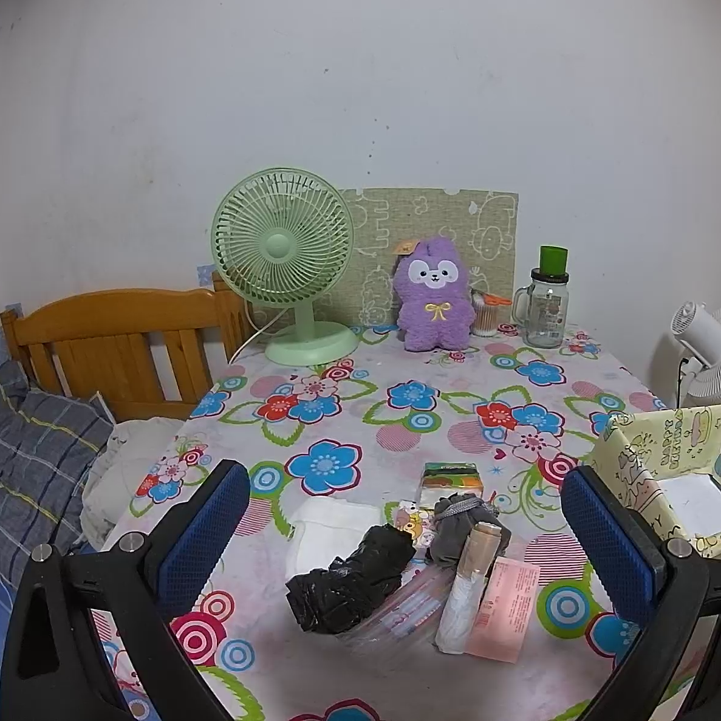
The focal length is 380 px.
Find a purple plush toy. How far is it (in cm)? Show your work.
Position in the image: (429, 280)
Edges: (401, 298), (466, 291)
Size in the image = √((466 − 401)² + (298 − 291)²) = 65 px
Physical size ≈ 12.0 cm
Depth = focal length × physical size / size in the image = 380 × 12.0 / 65 = 70.2 cm
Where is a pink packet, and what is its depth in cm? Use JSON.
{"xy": [499, 626], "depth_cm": 21.0}
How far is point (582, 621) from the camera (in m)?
0.209
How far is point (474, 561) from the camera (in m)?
0.212
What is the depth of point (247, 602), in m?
0.231
